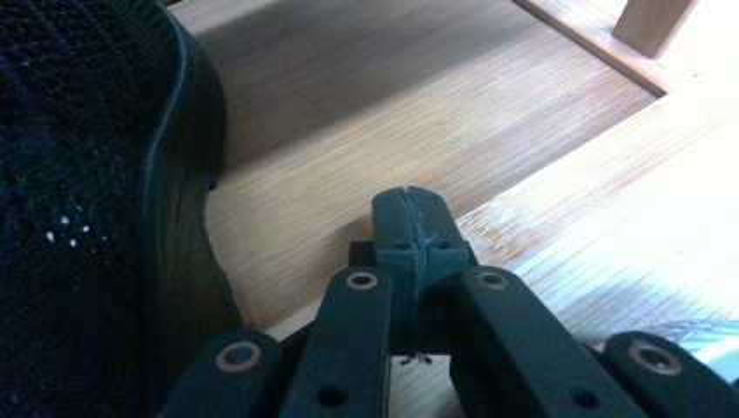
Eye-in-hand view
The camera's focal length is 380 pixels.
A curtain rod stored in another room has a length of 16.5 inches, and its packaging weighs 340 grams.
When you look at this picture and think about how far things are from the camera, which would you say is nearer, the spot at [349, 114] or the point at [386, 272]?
The point at [386, 272]

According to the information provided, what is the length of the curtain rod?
The curtain rod has a length of 16.5 inches.

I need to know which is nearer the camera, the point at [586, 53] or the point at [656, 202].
The point at [656, 202]

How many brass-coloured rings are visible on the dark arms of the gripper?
Four rings

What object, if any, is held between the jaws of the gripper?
Nothing

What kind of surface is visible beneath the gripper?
The surface appears to be made of light brown wood with a visible grain.

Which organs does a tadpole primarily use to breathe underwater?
Its gills

